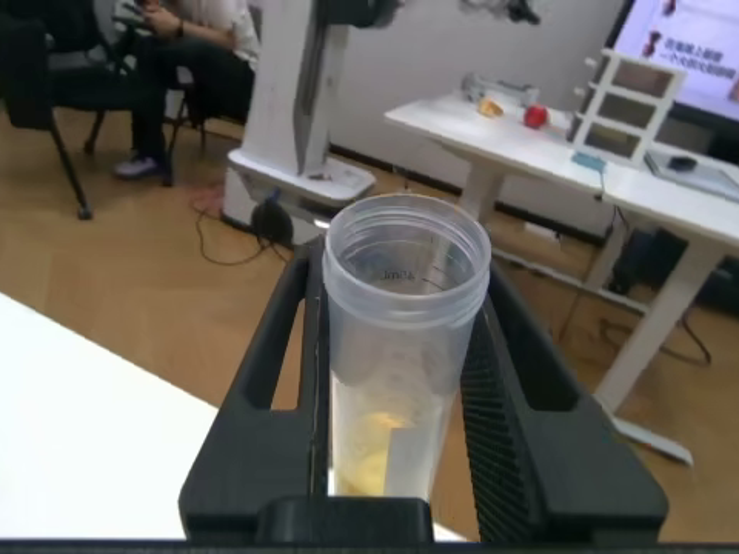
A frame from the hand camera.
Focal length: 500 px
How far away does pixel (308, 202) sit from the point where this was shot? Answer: It's roughly 200.2 cm from the lens.
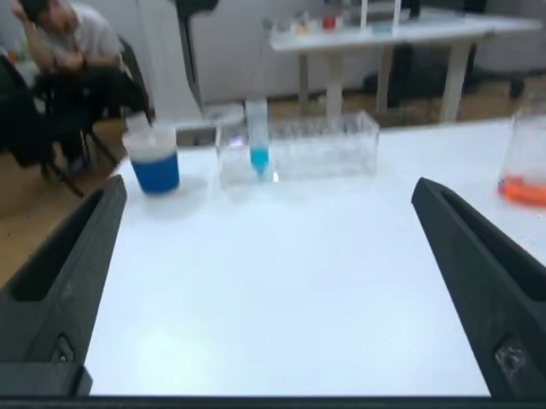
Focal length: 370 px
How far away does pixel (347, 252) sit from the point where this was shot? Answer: It's roughly 41.6 cm from the lens.
